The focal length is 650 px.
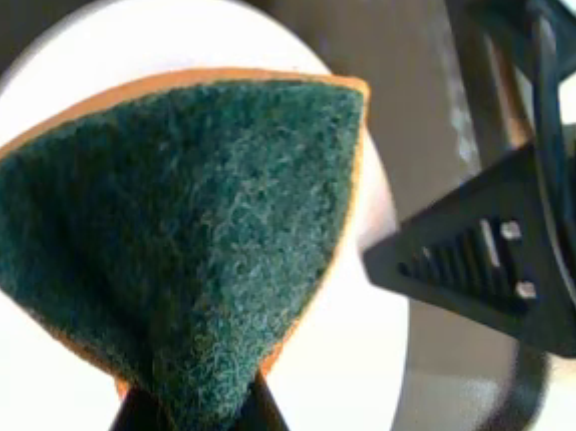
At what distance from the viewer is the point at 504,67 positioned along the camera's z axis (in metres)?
0.425

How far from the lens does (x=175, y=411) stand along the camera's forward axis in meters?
0.077

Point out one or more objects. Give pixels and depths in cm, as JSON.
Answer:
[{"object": "plate", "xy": [13, 397], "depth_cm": 16.8}, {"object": "sponge", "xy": [185, 231], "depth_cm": 8.2}]

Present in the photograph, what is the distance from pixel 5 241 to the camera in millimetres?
86

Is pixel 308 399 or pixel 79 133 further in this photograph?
pixel 308 399

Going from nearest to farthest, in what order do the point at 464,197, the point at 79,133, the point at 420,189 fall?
the point at 79,133, the point at 464,197, the point at 420,189

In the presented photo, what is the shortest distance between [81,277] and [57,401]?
0.107 m

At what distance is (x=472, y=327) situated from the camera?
0.362 metres

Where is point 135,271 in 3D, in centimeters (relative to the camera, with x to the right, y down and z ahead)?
(-2.0, 0.7, 8.3)

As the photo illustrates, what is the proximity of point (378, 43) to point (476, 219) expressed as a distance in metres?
0.121

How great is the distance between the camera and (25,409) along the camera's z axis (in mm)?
170

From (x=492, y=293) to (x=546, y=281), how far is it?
0.81 inches

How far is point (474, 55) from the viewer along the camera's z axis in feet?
1.273

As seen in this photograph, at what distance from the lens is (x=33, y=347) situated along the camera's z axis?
0.568 ft

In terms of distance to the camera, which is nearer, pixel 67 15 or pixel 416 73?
pixel 67 15

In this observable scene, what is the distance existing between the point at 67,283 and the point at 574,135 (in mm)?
180

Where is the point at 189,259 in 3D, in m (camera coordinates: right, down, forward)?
(-0.013, 0.006, 0.083)

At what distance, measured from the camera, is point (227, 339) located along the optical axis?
8.4 cm
